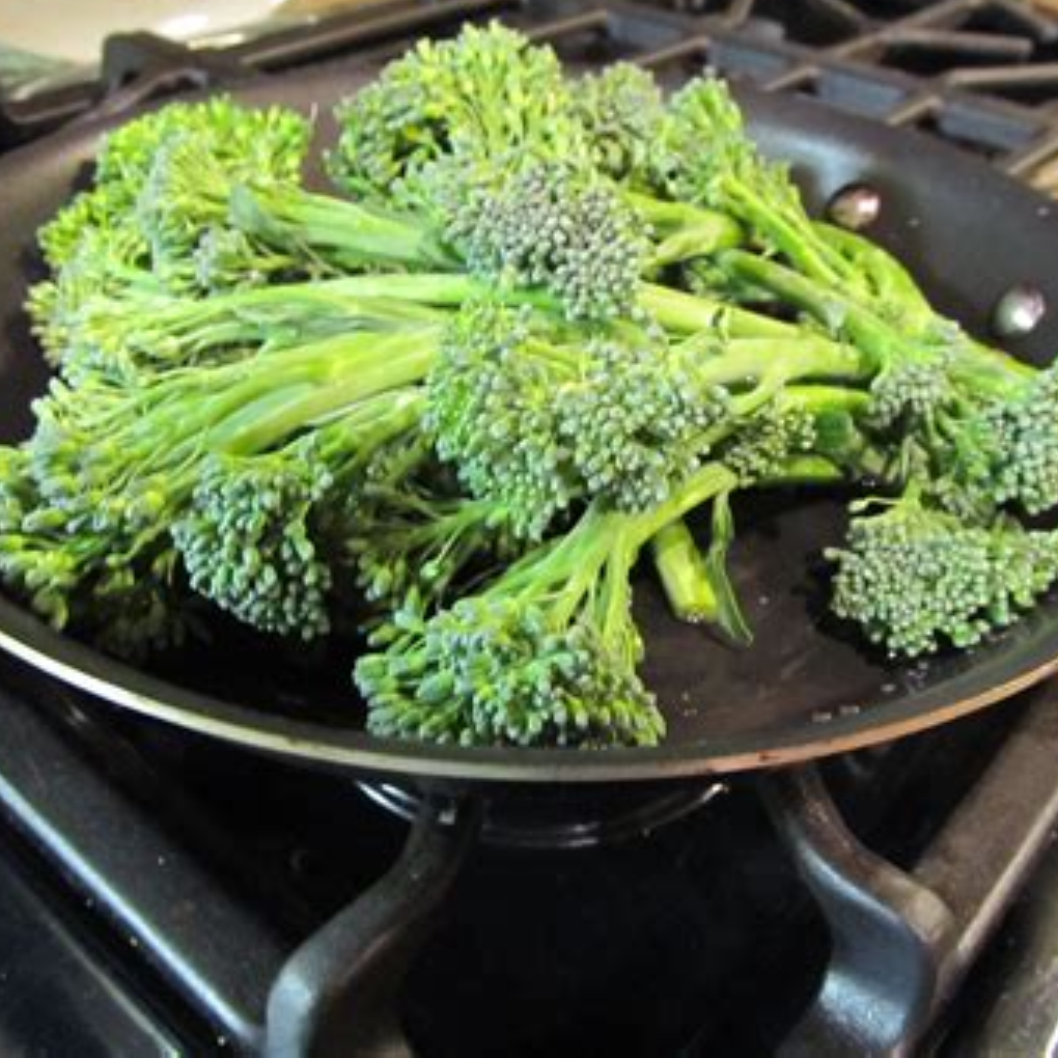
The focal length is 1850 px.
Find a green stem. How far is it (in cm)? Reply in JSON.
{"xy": [325, 396], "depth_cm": 35.8}
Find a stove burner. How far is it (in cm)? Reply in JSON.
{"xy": [564, 813], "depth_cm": 34.2}
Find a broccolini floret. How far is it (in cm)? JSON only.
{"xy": [157, 471], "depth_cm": 34.6}
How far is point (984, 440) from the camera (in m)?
0.383
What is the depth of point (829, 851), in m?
0.302
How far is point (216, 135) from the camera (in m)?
0.419
